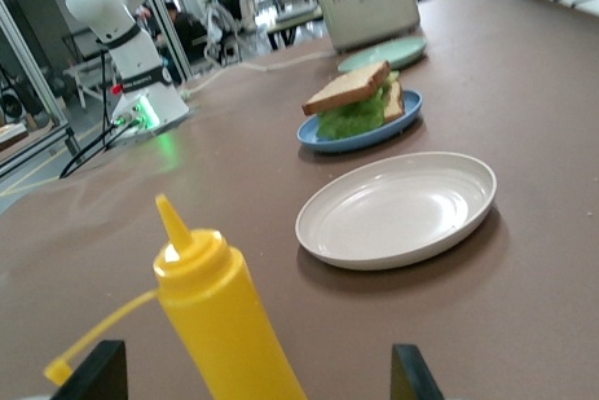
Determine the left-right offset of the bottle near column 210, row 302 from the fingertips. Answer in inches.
left 1.1 inches
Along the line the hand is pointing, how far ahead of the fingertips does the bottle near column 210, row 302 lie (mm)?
around 72 millimetres
